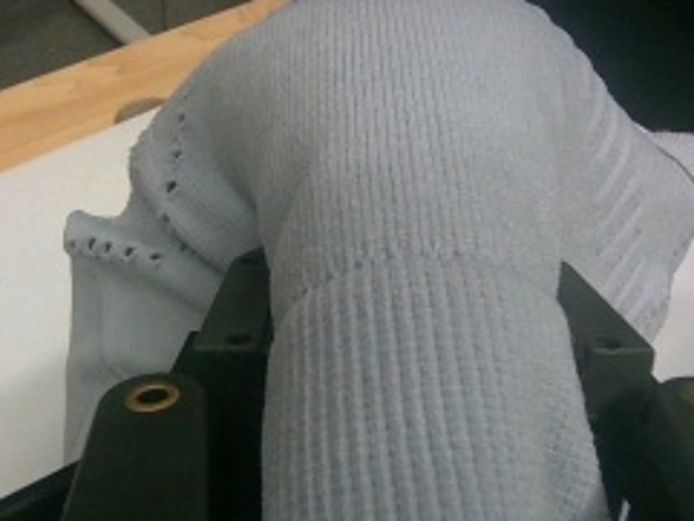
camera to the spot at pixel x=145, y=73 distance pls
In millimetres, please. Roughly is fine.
448 millimeters
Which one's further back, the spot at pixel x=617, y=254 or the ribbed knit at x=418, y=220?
the spot at pixel x=617, y=254
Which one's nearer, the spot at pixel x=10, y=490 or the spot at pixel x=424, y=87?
the spot at pixel x=424, y=87
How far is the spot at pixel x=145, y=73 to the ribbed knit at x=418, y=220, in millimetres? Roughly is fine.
426 millimeters
